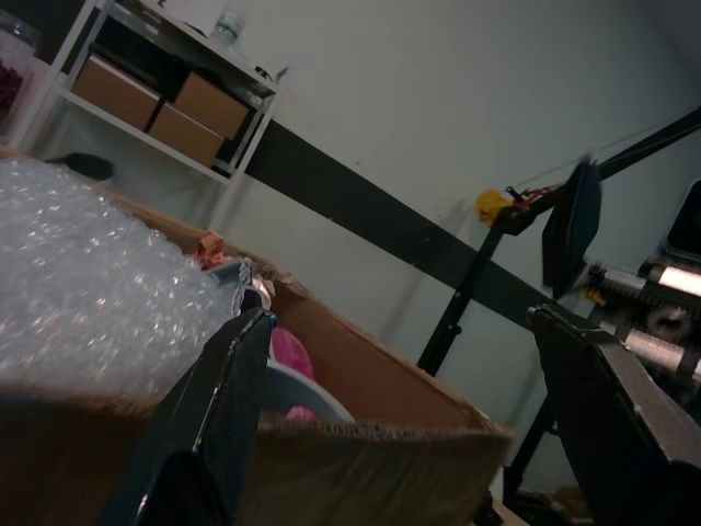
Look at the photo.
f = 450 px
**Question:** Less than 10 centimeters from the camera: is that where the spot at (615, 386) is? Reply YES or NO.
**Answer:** YES

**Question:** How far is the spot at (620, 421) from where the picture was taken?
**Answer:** roughly 7.0 centimeters

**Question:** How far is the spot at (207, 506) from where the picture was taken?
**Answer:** roughly 6.8 centimeters

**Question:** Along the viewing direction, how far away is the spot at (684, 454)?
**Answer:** roughly 6.3 centimeters

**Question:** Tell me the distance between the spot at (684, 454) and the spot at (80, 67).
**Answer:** roughly 143.2 centimeters

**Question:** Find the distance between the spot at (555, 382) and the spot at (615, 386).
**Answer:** roughly 2.0 centimeters

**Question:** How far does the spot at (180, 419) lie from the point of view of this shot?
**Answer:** roughly 6.8 centimeters

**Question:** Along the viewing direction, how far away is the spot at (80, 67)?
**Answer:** roughly 115.3 centimeters

